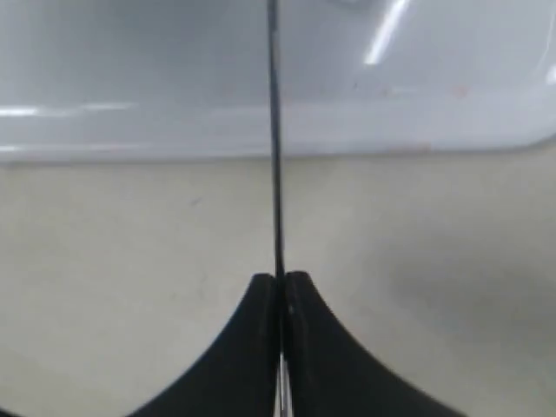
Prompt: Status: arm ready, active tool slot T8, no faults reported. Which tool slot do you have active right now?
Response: My active tool slot is T8.

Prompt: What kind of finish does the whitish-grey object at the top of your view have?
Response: Smooth and glossy, with bright reflections

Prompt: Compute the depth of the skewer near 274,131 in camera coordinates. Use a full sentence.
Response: In camera coordinates, the skewer near 274,131 has a depth of 16.5 cm.

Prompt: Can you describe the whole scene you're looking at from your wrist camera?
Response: I see a blurry close-up of a pale beige surface with a shiny, whitish-grey object with a straight edge across the top. A thin dark rod runs down the middle of the view, meeting a dark, pointed shape at the bottom that is probably part of my gripper.

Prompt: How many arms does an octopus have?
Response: Eight

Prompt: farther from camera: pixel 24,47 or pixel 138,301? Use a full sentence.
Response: Of the two, pixel 24,47 and pixel 138,301, the farther is pixel 138,301.

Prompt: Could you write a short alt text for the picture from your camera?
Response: A thin dark rod extends up from a dark pointed shape, over a pale surface and a shiny whitish-grey object.

